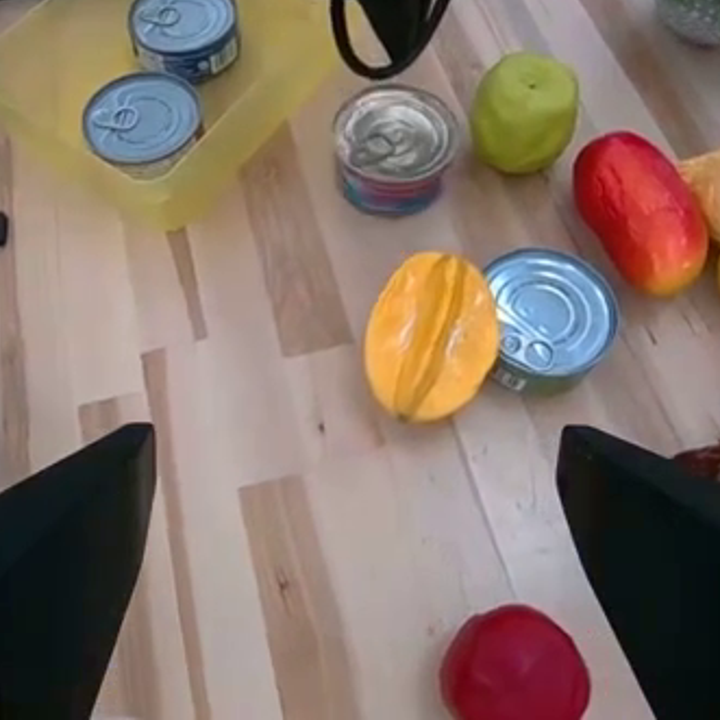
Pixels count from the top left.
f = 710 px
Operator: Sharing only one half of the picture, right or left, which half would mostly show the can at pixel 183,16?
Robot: left
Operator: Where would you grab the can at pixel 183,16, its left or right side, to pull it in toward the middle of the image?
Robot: right
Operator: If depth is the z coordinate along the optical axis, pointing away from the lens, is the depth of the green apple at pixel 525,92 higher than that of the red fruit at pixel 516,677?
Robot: yes
